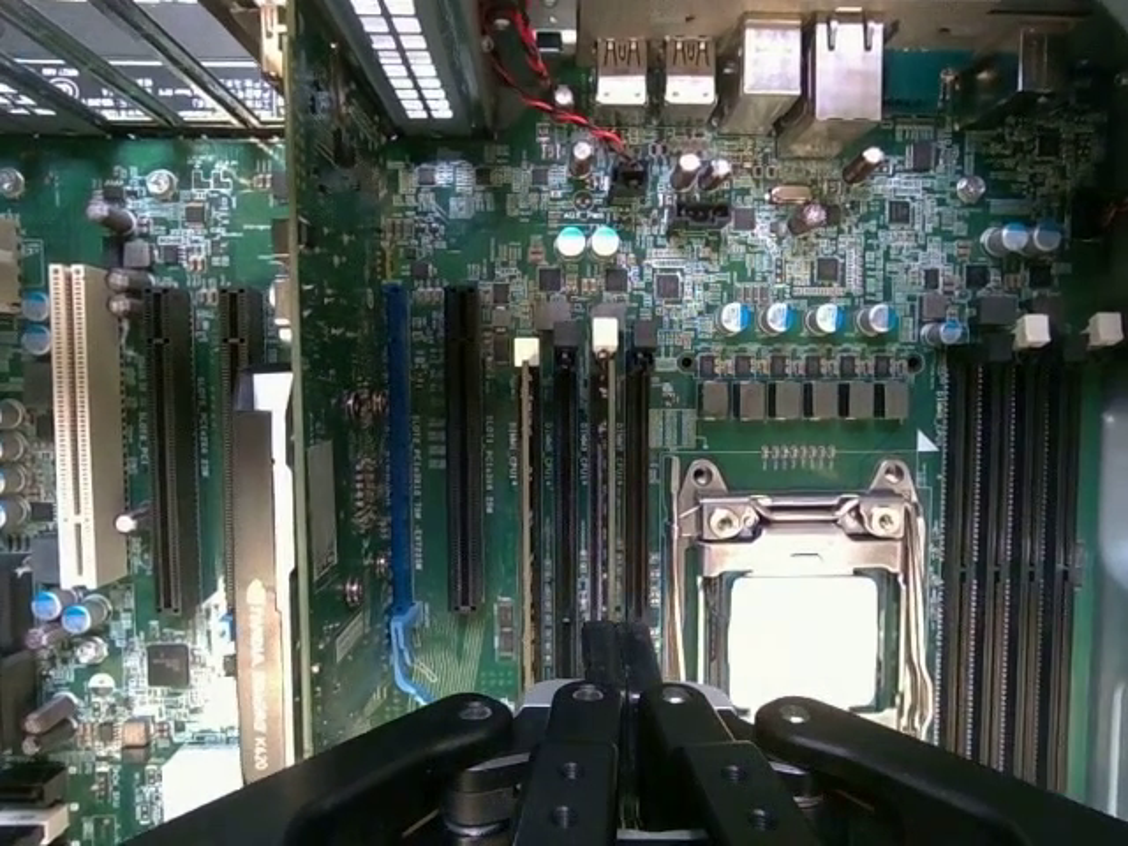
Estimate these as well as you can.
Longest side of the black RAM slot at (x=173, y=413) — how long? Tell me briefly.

Estimated 3.5in.

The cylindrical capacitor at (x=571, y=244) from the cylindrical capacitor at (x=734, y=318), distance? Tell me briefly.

Around 1.9in.

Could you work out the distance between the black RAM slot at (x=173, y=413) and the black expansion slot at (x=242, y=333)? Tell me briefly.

Best guess: 1.1in.

